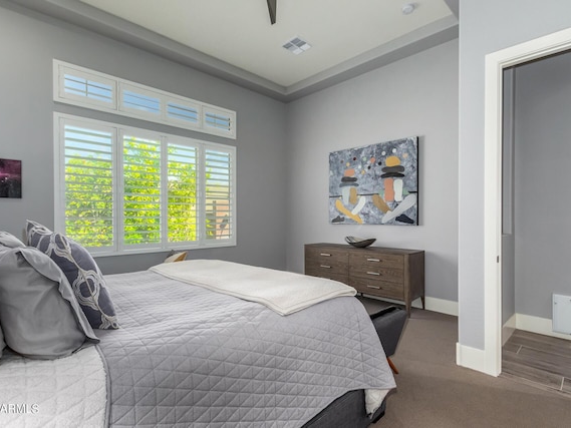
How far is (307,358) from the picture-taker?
52.3 inches

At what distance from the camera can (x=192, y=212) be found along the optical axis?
414cm

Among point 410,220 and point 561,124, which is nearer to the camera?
point 561,124

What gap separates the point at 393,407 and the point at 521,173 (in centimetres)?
261

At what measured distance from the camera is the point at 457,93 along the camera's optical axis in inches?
137

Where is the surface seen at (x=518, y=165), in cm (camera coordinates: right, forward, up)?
(230, 316, 47)

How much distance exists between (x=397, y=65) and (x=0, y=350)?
436 cm

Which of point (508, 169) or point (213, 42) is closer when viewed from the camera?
point (508, 169)

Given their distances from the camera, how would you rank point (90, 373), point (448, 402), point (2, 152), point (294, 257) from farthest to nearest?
point (294, 257)
point (2, 152)
point (448, 402)
point (90, 373)

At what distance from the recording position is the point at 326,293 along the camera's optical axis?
1652mm

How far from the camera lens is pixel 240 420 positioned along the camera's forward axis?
42.8 inches

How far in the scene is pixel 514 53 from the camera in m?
2.11

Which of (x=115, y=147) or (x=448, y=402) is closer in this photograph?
(x=448, y=402)

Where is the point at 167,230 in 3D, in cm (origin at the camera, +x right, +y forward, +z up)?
(-142, 390, -19)

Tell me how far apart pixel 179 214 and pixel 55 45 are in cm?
205

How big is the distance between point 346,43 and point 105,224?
3.36 meters

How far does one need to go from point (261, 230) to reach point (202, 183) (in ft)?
3.97

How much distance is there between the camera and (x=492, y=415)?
1765 millimetres

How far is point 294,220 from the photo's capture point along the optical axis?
17.2 ft

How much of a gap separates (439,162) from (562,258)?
1.45 m

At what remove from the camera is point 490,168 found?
220 cm

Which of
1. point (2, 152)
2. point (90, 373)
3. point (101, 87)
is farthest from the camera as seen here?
point (101, 87)

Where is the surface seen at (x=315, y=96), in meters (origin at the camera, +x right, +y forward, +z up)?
(0.46, 4.96, 1.80)
